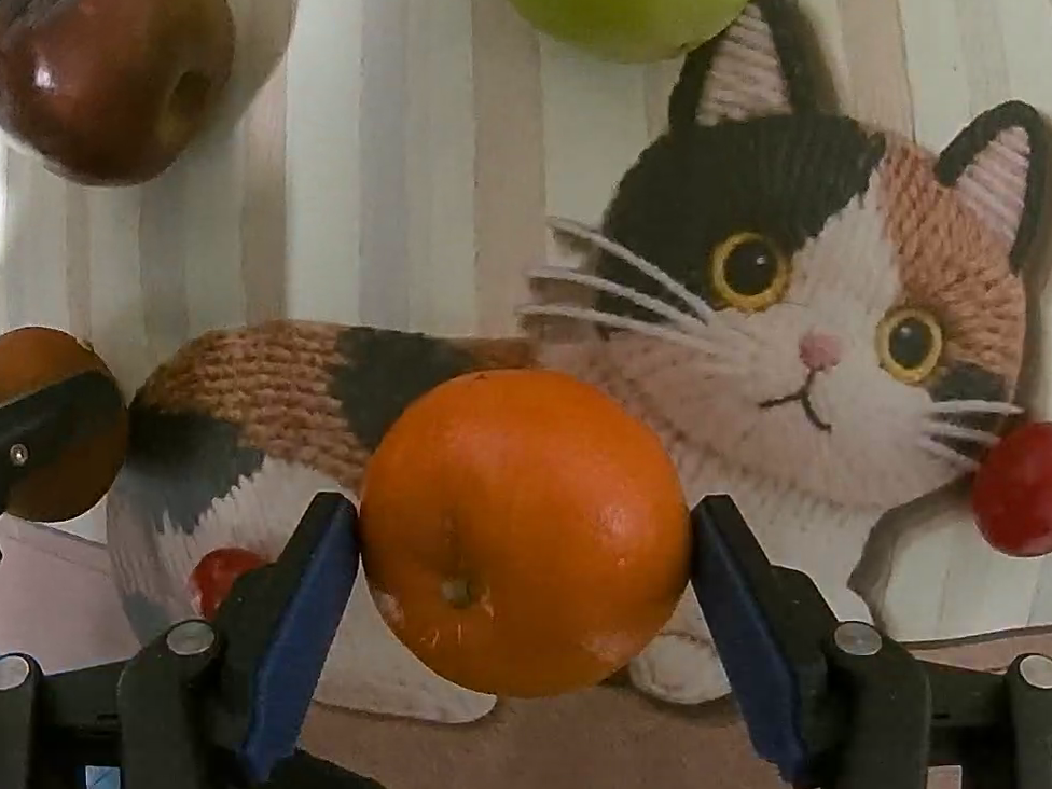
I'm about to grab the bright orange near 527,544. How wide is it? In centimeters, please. 5.3 centimeters.
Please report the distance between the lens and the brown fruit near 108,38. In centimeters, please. 10.7 centimeters.
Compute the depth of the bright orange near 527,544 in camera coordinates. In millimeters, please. 95 millimeters.
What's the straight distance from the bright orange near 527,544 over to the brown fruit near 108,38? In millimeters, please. 126 millimeters.
